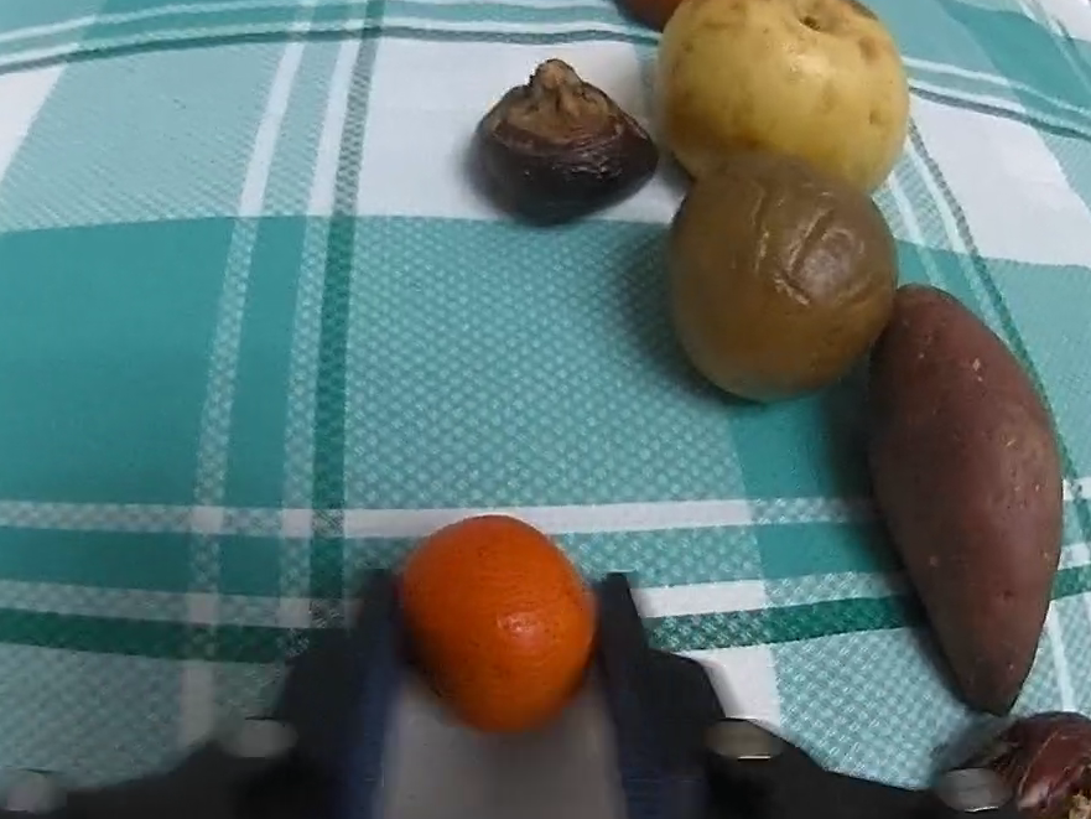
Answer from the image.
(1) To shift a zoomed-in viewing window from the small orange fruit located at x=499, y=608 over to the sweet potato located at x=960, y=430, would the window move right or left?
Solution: Right
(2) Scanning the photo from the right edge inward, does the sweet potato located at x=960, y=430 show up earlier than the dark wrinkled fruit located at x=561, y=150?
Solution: Yes
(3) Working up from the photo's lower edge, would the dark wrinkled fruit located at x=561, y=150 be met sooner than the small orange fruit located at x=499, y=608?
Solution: No
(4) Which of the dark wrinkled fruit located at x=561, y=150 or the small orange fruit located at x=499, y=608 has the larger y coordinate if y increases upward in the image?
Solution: The dark wrinkled fruit
